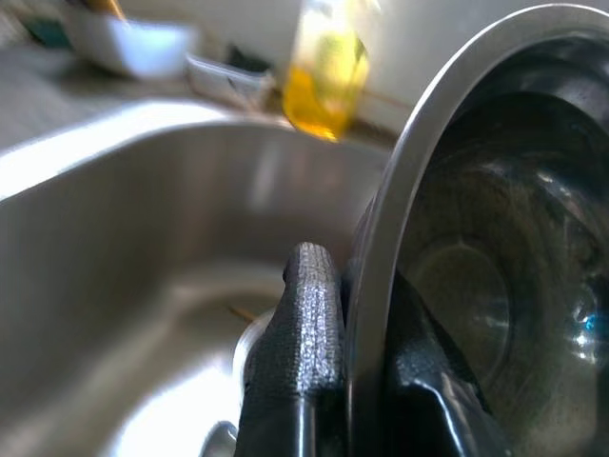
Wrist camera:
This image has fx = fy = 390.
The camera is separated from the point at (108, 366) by 13.1 inches.
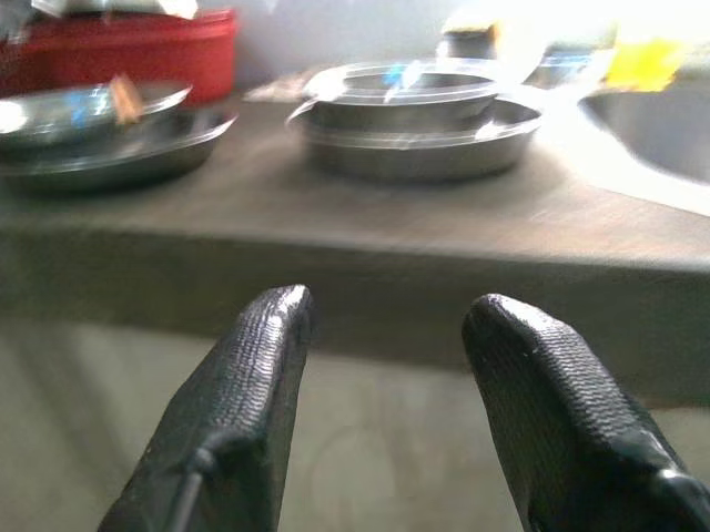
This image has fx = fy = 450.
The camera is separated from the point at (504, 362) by 3.2 inches.
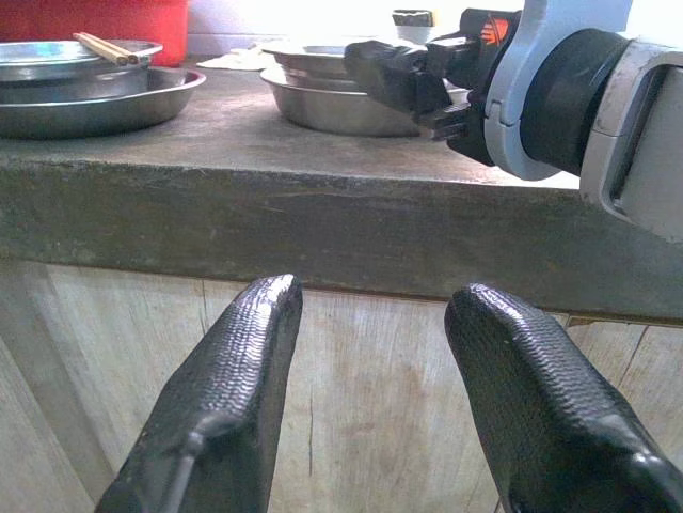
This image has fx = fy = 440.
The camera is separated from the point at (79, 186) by 10.3 inches.
